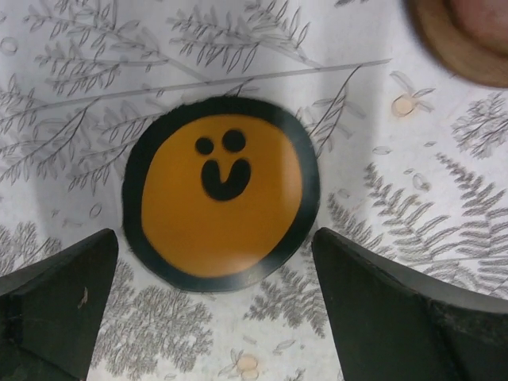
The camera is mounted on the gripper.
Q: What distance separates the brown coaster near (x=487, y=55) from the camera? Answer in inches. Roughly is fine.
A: The camera is 5 in from the brown coaster near (x=487, y=55).
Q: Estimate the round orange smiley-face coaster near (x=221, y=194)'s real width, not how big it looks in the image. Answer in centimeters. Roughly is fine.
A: My estimate is 8 cm.
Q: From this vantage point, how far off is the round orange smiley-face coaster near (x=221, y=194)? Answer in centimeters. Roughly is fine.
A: Estimated at 15 cm.
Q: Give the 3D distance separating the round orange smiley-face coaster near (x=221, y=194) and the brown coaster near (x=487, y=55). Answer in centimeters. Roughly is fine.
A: My estimate is 11 cm.
